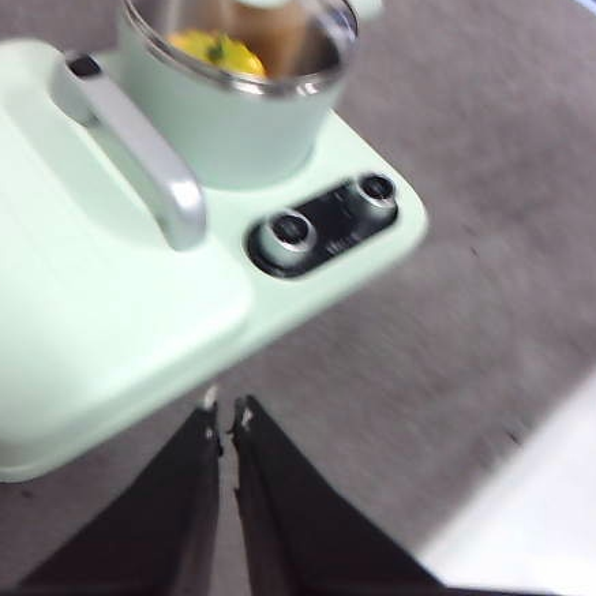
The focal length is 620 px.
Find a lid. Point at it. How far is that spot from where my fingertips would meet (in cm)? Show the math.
Where the fingertips would meet: at (233, 418), depth ~ 12.3 cm
Lid: at (228, 33), depth ~ 42.3 cm
Ahead = object depth - fingertip depth = 42.3 - 12.3 = 30.0 cm
Right of the fingertips ~ -0.1 cm
Down from the fingertips ~ -19.1 cm
Total distance = sqrt(ahead**2 + right**2 + down**2) = sqrt(30.0**2 + (-0.1)**2 + (-19.1)**2) = 35.6 cm
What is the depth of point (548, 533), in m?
0.393
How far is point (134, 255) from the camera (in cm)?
33.5
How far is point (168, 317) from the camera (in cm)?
32.0
